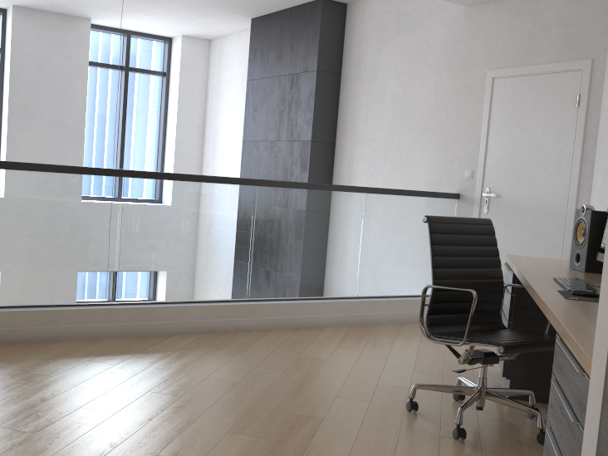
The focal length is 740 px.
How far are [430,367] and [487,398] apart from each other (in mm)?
1058

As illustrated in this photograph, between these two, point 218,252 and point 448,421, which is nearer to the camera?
point 448,421

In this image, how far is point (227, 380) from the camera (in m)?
4.01

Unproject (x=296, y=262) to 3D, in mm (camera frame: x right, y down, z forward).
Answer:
(-61, 265, 5595)

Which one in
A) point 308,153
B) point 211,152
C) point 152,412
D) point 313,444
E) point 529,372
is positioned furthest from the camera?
point 211,152

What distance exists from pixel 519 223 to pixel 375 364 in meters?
1.97

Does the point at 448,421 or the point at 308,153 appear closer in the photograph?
the point at 448,421

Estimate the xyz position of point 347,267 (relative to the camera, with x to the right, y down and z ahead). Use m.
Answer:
(0.34, 0.31, 5.87)

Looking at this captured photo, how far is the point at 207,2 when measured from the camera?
27.0 feet

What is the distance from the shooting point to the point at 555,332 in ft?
13.4

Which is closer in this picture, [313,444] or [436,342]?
[313,444]

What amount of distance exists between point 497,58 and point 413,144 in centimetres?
115

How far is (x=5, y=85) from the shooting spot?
30.4ft

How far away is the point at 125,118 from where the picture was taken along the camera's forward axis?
1032 cm

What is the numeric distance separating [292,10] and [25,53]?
3.54m

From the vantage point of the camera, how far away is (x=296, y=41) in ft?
26.5

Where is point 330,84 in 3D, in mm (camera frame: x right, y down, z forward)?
(283, -1522, 7857)

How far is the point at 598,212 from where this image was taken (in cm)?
392

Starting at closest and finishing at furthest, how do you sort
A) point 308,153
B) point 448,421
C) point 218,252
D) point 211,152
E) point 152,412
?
point 152,412 → point 448,421 → point 218,252 → point 308,153 → point 211,152

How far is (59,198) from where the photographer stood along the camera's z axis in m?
4.56

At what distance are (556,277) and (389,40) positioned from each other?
422cm

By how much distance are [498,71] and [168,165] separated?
225 inches

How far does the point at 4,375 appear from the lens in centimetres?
372
